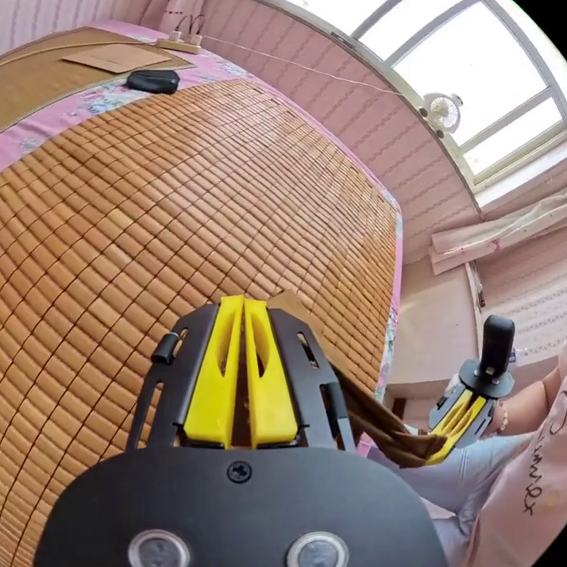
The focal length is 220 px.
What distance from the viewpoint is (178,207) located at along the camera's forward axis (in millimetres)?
333

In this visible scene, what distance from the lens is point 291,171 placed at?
566 mm

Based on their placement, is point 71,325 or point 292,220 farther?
point 292,220

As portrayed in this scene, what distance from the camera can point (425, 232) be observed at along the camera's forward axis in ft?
5.465

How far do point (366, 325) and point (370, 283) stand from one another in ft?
0.402

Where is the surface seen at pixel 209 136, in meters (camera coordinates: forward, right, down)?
(0.442, -0.161, -0.349)

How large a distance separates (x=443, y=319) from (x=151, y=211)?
1699 millimetres

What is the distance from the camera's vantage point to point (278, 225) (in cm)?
45.3

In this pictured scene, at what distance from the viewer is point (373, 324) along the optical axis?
52.0cm

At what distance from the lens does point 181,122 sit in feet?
1.357

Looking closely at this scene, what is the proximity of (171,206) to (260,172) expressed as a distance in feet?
0.813

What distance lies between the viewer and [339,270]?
510 mm

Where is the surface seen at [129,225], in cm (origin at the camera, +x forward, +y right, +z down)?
(27.4, -22.5, -9.0)

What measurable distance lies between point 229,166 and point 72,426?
0.529 m

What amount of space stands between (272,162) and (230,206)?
0.230 m

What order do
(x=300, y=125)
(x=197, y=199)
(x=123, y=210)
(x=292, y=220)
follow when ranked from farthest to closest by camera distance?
1. (x=300, y=125)
2. (x=292, y=220)
3. (x=197, y=199)
4. (x=123, y=210)

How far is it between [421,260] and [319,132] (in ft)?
5.112

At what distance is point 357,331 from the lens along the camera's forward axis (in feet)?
1.556

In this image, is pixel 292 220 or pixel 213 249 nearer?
pixel 213 249

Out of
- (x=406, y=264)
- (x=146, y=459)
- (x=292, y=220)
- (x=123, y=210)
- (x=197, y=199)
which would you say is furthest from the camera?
(x=406, y=264)

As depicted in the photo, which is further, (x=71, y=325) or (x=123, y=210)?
(x=123, y=210)

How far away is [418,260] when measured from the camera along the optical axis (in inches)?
75.37

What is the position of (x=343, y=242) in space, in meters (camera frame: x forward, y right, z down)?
(0.567, 0.155, -0.105)
